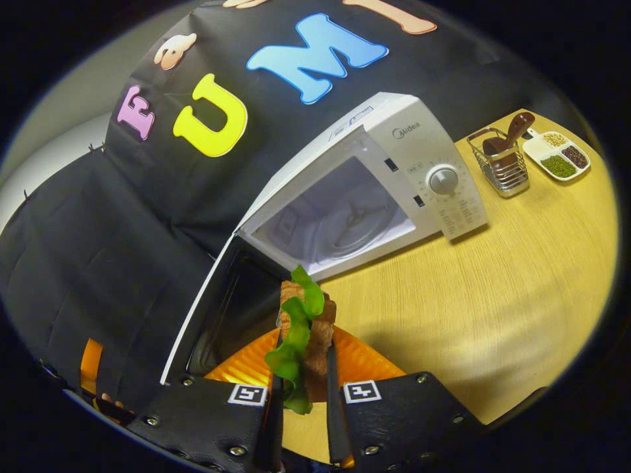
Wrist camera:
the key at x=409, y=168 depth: not in frame
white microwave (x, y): x=406, y=148
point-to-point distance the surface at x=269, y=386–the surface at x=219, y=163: 765mm
